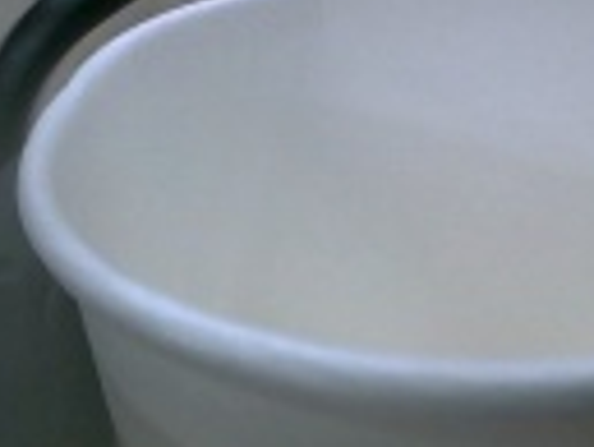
Point to the paper cup.
Answer:
(x=513, y=311)
